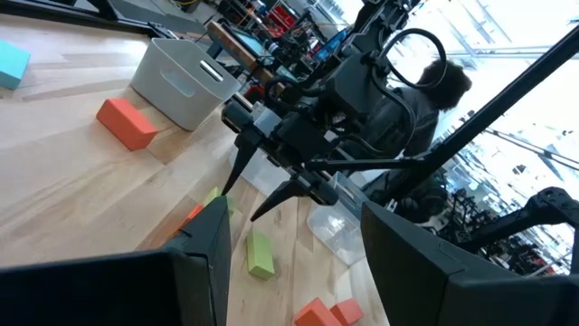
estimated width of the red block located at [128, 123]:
4.0 centimetres
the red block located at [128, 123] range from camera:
34.6 centimetres
